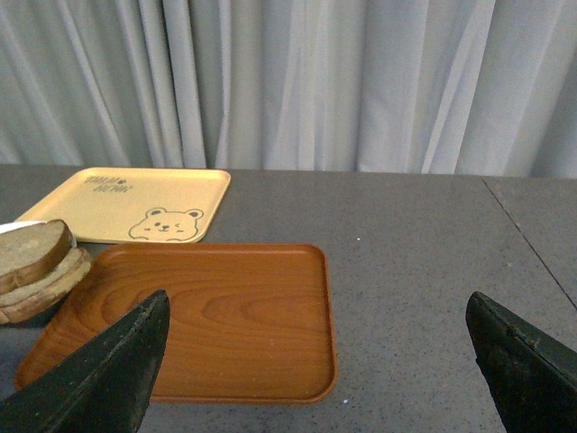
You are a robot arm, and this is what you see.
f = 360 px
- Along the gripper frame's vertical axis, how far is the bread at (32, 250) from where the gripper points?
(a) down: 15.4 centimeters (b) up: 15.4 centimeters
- (a) down: 15.4 centimeters
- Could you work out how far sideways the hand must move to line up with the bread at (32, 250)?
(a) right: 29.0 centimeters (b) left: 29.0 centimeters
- (b) left: 29.0 centimeters
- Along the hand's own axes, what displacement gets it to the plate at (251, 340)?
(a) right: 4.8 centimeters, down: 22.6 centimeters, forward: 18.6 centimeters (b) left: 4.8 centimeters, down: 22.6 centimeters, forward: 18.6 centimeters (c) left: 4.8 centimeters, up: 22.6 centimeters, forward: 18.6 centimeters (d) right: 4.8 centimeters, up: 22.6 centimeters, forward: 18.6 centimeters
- (b) left: 4.8 centimeters, down: 22.6 centimeters, forward: 18.6 centimeters
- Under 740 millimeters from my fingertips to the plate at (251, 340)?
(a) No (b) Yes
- (b) Yes
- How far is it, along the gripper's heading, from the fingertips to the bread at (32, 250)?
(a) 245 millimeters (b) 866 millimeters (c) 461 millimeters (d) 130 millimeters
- (a) 245 millimeters
